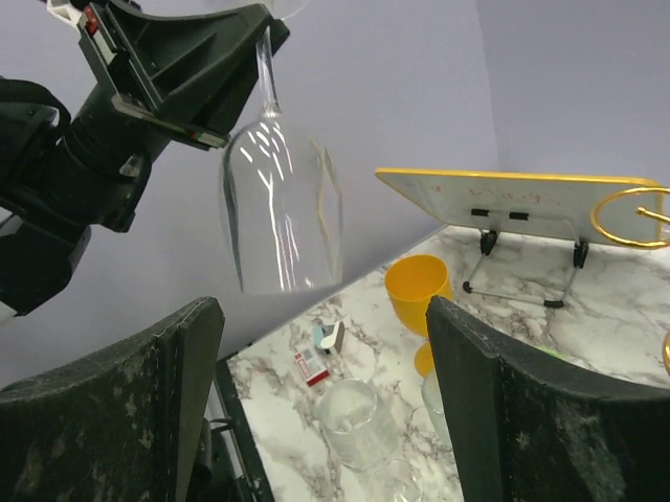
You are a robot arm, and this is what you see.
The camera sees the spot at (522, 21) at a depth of 69 centimetres.
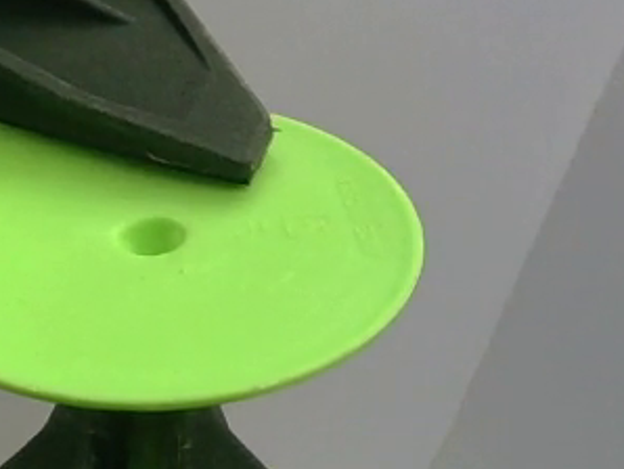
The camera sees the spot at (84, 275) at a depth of 9 centimetres.
